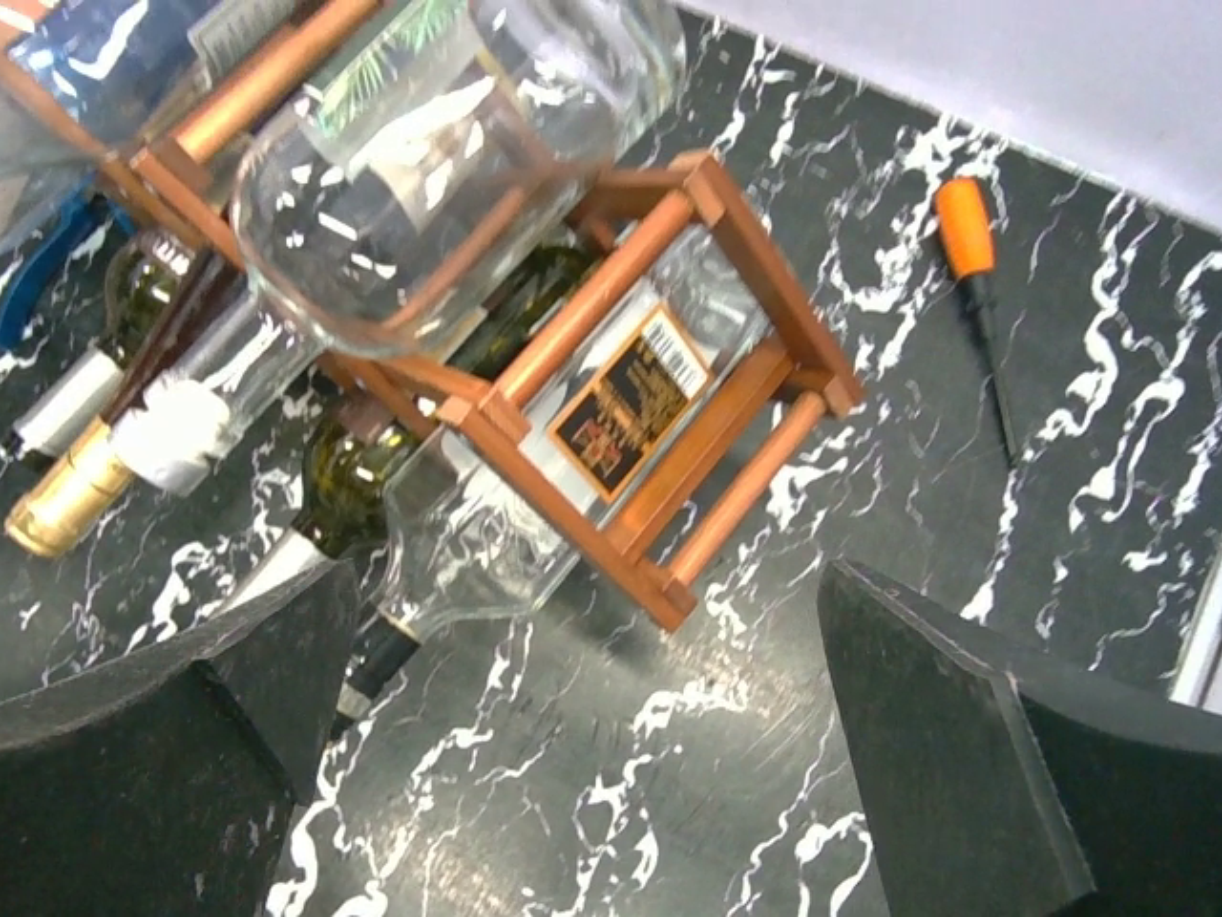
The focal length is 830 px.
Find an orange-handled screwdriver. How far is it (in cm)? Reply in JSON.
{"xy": [957, 201], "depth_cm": 52.1}
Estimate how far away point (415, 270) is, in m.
0.277
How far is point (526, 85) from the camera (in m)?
0.265
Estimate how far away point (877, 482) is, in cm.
49.4
